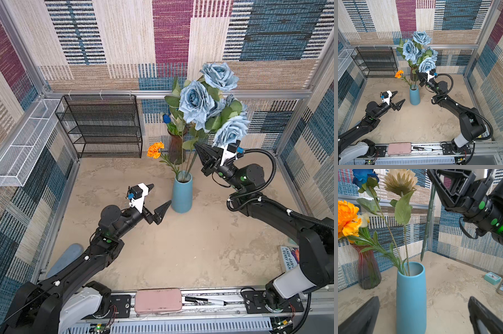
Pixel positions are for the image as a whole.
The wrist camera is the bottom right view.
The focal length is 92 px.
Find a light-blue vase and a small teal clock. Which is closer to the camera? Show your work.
Light-blue vase: pixel (411, 297), depth ≈ 22.0 cm
Small teal clock: pixel (492, 278), depth ≈ 52.5 cm
Compare the depths: 22.0 < 52.5
Closer: light-blue vase
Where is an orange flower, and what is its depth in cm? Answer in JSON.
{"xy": [338, 223], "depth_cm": 15.7}
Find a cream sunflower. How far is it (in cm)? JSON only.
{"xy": [400, 180], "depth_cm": 24.4}
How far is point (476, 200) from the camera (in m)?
0.166
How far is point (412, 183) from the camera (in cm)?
26.6
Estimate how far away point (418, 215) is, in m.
0.759
